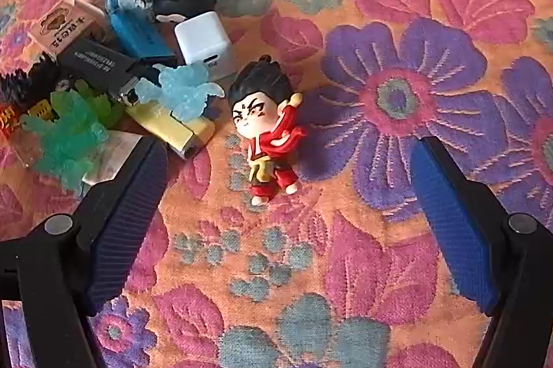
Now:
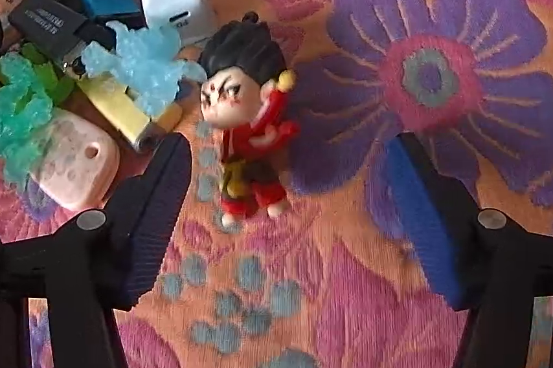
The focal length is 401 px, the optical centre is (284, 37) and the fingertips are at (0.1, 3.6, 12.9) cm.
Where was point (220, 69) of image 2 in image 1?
[248, 94]
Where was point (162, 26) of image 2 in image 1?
[194, 64]
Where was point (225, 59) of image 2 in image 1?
[251, 86]
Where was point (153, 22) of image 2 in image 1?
[191, 63]
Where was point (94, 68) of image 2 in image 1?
[144, 97]
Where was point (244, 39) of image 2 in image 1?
[263, 73]
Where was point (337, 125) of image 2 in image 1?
[331, 133]
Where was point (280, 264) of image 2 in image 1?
[296, 231]
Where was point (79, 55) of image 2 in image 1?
[133, 88]
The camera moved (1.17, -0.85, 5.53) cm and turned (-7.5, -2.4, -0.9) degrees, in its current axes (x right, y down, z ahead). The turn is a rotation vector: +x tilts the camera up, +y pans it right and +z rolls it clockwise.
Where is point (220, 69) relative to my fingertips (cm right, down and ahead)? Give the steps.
Match in image 1: (248, 94)
Lens distortion: small
Without the rotation = (248, 94) rotated by (7.5, 2.4, 0.9) degrees = (265, 41)
Shift in x = 265 - 220 = 45 px
Pixels from centre = 265 - 284 = -19 px
Depth = (focal length * move right - pixels from centre * move ahead) / shift = (401 * 1.17 - (-19) * 5.53) / 45 = (469.17 - (-105.07)) / 45 = 574.24 / 45 = 12.8 cm
Right of the camera = (x - centre x) * depth / focal length = (220 - 284) * 12.8 / 401 = -2.0 cm
Down from the camera = (y - centre y) * depth / focal length = (69 - 37) * 12.8 / 401 = 1.0 cm
Offset = (right, down, depth) - fingertips = (-2.0, 1.0, 12.8) - (0.1, 3.6, 12.9) = (-2.1, -2.6, -0.1) cm
If I closed now, would that point be between the fingertips? no
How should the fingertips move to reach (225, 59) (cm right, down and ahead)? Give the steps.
Match in image 1: (251, 86)
Lens distortion: small
Without the rotation = (251, 86) rotated by (7.5, 2.4, 0.9) degrees = (268, 33)
Shift in x = 268 - 225 = 43 px
Pixels from centre = 268 - 284 = -16 px
Depth = (focal length * move right - pixels from centre * move ahead) / shift = (401 * 1.17 - (-16) * 5.53) / 43 = (469.17 - (-88.48)) / 43 = 557.65 / 43 = 13.0 cm
Right of the camera = (x - centre x) * depth / focal length = (225 - 284) * 13.0 / 401 = -1.9 cm
Down from the camera = (y - centre y) * depth / focal length = (59 - 37) * 13.0 / 401 = 0.7 cm
Offset = (right, down, depth) - fingertips = (-1.9, 0.7, 13.0) - (0.1, 3.6, 12.9) = (-2.0, -2.9, 0.1) cm
If I closed now, would that point be between the fingertips? no
